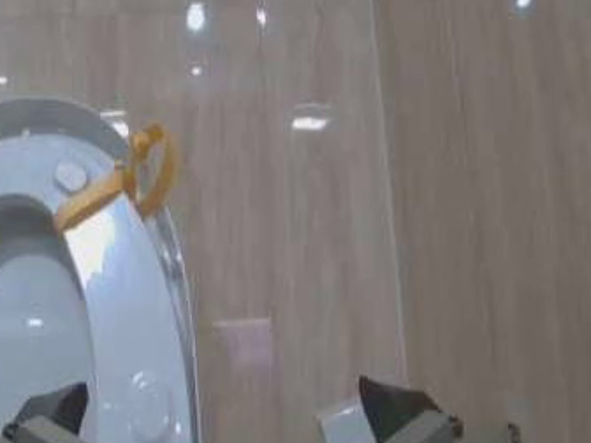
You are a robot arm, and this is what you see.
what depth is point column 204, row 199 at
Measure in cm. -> 85.4 cm.
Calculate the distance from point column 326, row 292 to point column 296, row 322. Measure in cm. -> 5.4 cm.
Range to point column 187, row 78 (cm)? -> 89.5 cm.
